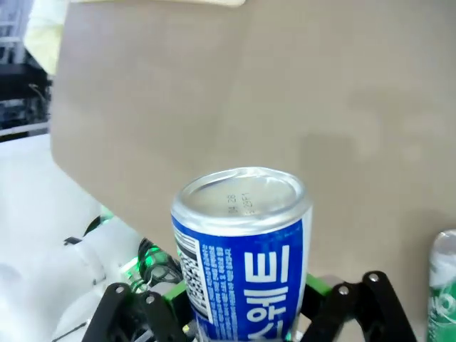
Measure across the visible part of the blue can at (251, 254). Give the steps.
Real size ≈ 4.6 cm
Opposite edges: (179, 254), (307, 254)
Size in the image = 307 − 179 = 128 px
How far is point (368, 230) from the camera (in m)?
0.22
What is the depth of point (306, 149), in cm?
23.0
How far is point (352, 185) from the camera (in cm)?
21.7
